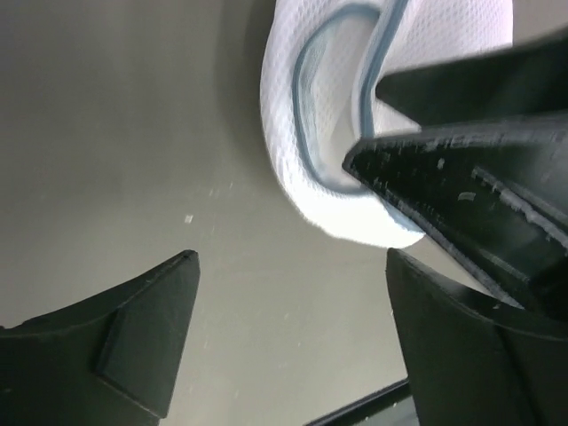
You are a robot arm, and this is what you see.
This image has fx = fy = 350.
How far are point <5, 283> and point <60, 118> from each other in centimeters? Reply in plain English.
I'd say 8.0 cm.
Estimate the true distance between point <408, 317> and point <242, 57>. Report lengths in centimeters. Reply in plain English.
I get 14.6 cm.
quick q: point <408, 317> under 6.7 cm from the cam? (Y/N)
N
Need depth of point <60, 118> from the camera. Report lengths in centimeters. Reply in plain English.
Approximately 14.5 cm.
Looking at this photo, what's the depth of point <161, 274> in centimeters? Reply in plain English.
Its depth is about 11.3 cm.
